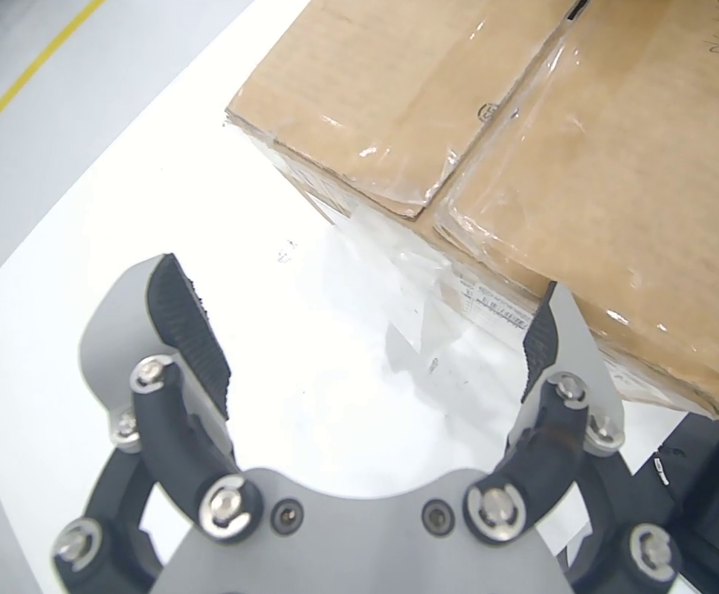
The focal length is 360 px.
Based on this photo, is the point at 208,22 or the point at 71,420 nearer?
the point at 71,420

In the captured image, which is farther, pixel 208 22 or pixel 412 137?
pixel 208 22

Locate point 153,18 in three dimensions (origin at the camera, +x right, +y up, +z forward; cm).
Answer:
(-89.3, 119.4, 138.6)

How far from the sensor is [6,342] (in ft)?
1.316

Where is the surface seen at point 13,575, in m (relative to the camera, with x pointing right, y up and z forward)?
(-0.379, -0.306, 0.371)

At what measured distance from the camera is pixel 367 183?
153 millimetres

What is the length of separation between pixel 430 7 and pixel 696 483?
744 millimetres

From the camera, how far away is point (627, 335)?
0.116 meters

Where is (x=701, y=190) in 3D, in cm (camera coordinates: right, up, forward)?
(12.3, 3.8, 11.6)

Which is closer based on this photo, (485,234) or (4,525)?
(485,234)

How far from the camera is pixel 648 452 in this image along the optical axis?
24.1 centimetres

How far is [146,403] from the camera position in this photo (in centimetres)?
8.1

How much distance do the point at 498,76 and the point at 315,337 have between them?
9.31 inches

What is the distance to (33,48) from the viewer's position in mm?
1571

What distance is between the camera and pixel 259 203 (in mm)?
351

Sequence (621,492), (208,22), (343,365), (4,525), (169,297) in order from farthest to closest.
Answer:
(208,22)
(4,525)
(343,365)
(169,297)
(621,492)

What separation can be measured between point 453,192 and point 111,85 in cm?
181.9

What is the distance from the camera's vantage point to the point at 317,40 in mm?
173

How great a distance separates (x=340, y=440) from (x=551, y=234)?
23.2 centimetres

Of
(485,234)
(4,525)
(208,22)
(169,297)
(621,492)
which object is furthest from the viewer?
(208,22)

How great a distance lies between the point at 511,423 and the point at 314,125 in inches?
9.61

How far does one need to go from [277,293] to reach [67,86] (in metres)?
1.886

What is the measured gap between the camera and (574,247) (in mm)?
126
